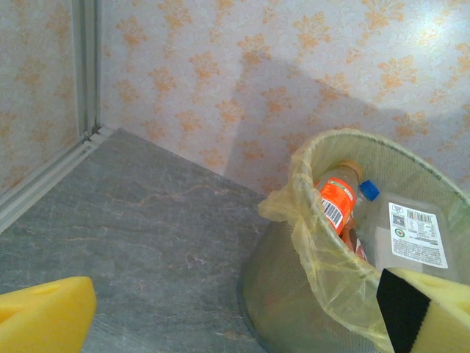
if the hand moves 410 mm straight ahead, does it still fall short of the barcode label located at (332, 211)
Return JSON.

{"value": false}

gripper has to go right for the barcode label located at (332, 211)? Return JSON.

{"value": true}

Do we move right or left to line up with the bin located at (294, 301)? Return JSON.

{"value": "right"}

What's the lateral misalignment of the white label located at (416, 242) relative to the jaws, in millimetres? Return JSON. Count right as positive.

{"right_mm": 222}

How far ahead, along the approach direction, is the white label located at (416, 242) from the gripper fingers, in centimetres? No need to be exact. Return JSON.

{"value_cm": 21}

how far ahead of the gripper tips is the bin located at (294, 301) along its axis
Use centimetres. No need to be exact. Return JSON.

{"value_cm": 17}

